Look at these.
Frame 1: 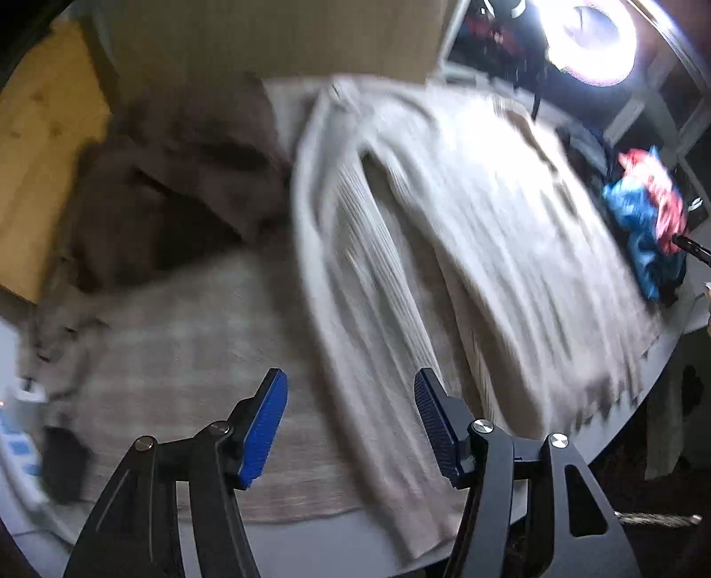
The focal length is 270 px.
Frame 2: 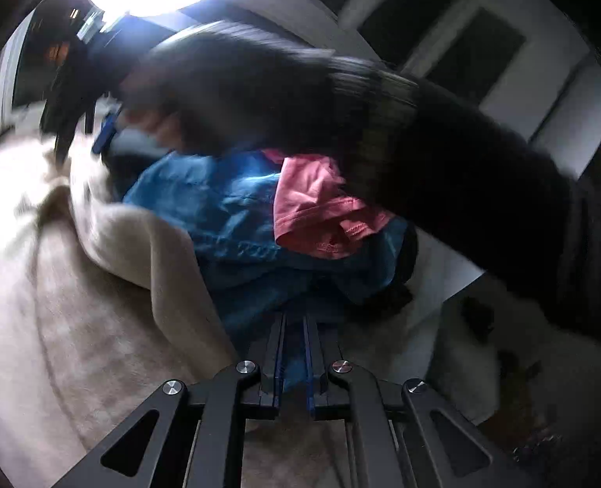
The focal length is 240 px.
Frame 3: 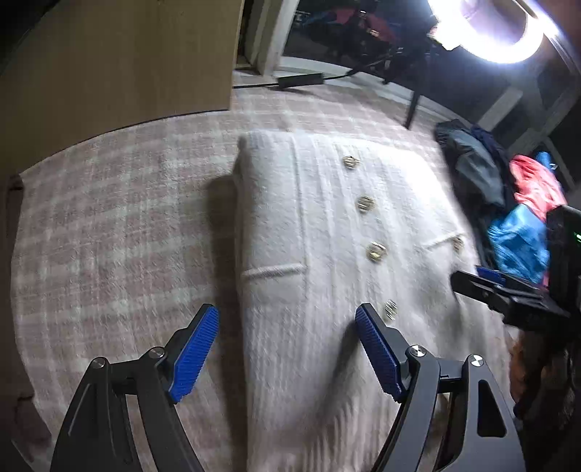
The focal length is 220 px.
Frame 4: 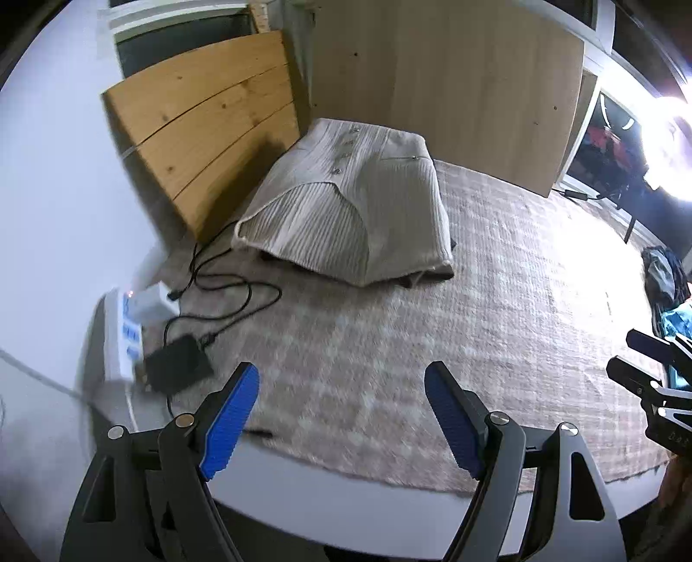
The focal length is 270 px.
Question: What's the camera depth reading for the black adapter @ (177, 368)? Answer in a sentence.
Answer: I'd say 9.8 in.

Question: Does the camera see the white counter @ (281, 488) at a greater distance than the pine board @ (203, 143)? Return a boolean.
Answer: False

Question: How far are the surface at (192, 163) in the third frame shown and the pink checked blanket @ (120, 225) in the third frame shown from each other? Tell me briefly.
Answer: Around 3.2 in, point to point.

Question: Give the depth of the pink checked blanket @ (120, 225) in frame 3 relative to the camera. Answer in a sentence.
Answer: The pink checked blanket @ (120, 225) in frame 3 sits about 5.4 in away.

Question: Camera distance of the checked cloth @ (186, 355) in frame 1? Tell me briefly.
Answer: Roughly 7.3 in.

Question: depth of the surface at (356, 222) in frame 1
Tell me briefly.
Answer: About 9.7 in.

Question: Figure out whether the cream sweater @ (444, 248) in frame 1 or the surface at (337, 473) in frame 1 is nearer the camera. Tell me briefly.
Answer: Going with the surface at (337, 473) in frame 1.

